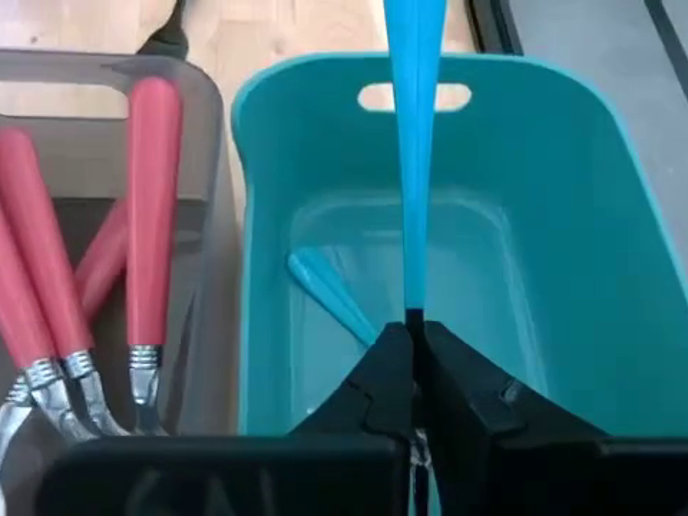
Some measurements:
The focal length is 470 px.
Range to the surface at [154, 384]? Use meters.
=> 0.172 metres
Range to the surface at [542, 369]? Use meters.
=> 0.202 metres
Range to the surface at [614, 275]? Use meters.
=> 0.168 metres
